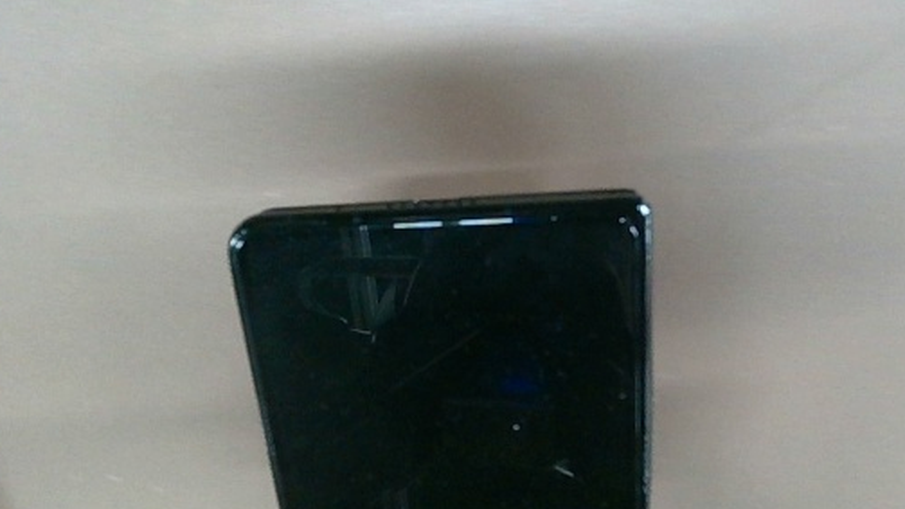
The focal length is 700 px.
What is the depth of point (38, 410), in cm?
21.3
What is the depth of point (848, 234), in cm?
19.0
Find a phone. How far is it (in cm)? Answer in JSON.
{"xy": [450, 349], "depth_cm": 11.8}
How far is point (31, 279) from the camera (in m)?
0.20
